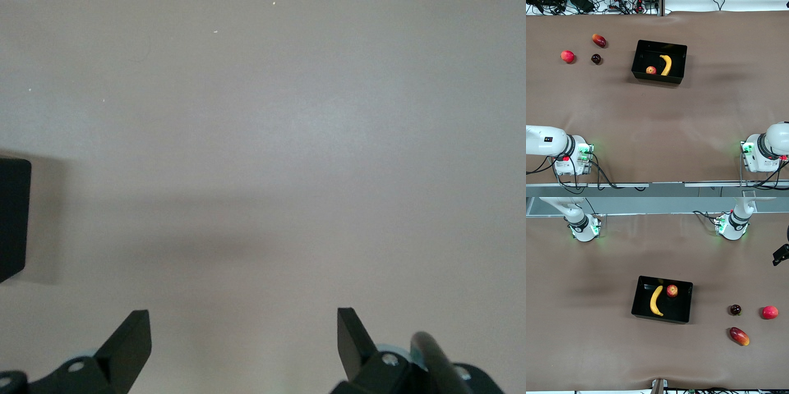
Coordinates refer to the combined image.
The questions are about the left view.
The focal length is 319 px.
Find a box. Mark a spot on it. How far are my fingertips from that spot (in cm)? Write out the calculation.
Where the fingertips would meet: at (244, 314), depth ≈ 16.4 cm
Box: at (12, 217), depth ≈ 57.1 cm
Ahead = object depth - fingertip depth = 57.1 - 16.4 = 40.7 cm
Right of the fingertips ≈ -44.7 cm
Down from the fingertips ≈ -2.4 cm
Total distance = √(ahead² + right² + down²) = √(40.7² + (-44.7)² + (-2.4)²) = 60.5 cm
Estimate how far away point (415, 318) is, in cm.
62.7
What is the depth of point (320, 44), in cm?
56.6
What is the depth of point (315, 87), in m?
0.576
